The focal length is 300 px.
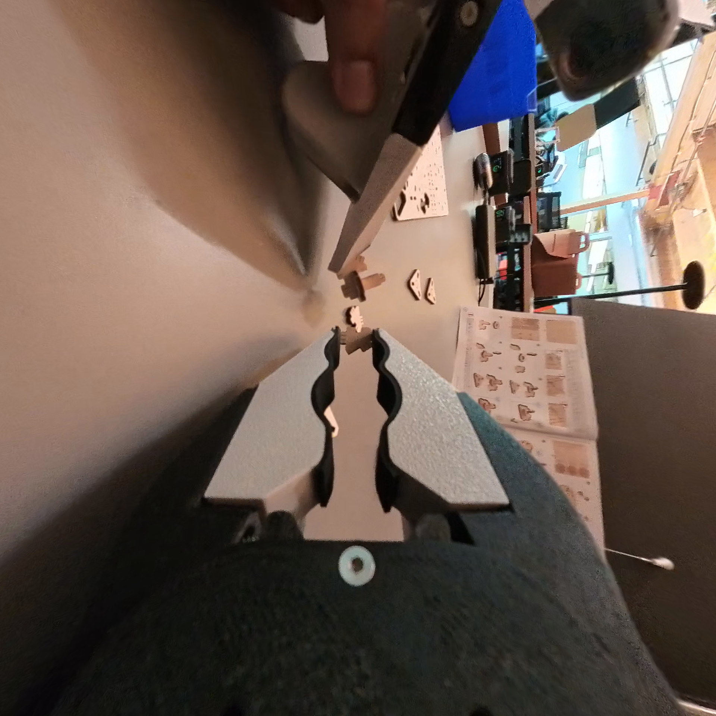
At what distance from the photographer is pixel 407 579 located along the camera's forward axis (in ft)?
0.158

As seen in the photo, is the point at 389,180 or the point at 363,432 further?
the point at 363,432

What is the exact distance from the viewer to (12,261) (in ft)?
0.230

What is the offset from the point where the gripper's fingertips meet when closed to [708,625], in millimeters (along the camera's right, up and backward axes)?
(356, -286, -152)

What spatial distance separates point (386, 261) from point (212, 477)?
211 mm

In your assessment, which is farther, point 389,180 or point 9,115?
point 389,180

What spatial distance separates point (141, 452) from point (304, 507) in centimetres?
5.7

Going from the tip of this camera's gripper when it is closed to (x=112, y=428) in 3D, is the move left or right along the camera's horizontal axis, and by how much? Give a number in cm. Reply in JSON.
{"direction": "left", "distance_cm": 7.0}

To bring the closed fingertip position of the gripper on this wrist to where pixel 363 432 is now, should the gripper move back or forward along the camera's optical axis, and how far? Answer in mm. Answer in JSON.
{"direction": "forward", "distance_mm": 52}

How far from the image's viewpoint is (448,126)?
413 millimetres

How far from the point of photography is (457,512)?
6.2 cm

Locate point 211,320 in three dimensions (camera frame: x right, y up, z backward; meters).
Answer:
(-0.055, 0.014, -0.112)

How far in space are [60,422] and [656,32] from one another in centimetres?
25.6

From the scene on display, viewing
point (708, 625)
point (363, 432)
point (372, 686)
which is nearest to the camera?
point (372, 686)

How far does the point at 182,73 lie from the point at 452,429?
0.489 feet

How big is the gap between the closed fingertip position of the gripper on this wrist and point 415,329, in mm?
153

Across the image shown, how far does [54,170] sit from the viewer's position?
0.252 ft

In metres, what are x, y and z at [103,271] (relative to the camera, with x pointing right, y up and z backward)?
(-0.072, 0.024, -0.085)

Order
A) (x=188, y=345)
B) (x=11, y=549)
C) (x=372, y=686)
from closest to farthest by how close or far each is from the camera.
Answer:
1. (x=372, y=686)
2. (x=11, y=549)
3. (x=188, y=345)

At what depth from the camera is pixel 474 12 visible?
0.320 ft

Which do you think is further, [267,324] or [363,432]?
[363,432]

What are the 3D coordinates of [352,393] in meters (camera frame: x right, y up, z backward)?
(-0.004, -0.023, -0.195)

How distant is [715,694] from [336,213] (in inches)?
21.69

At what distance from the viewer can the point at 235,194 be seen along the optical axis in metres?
0.122

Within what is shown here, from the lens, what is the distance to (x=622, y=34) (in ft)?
0.421

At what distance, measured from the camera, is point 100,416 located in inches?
3.29

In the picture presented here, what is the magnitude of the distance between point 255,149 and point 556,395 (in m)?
0.419
